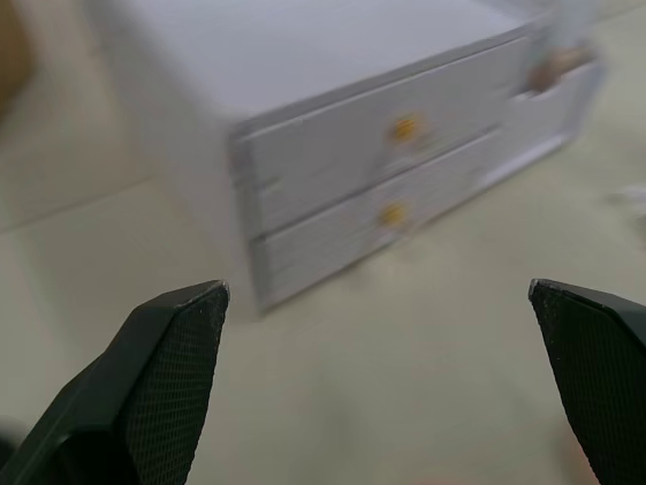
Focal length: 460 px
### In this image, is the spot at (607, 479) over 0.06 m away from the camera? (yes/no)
Yes.

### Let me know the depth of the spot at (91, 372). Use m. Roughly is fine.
0.06 m.

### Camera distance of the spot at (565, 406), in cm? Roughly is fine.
About 8 cm from the camera.

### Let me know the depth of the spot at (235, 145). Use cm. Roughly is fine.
I'd say 15 cm.

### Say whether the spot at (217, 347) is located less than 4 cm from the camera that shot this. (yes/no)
No.

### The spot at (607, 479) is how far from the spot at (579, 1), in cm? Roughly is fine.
28 cm or so.

